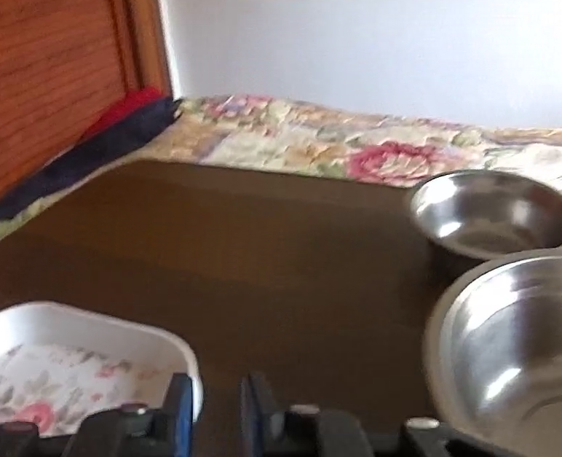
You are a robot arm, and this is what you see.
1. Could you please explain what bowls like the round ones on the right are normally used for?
They are normally used for holding, mixing or serving food.
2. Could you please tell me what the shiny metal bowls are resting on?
On a dark brown tabletop.
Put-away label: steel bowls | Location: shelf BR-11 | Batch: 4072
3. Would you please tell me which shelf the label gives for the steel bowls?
The label gives shelf BR-11 for the steel bowls.
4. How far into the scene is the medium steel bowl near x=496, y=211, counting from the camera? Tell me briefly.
39.0 centimeters.
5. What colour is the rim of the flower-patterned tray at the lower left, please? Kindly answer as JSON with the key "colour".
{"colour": "white"}
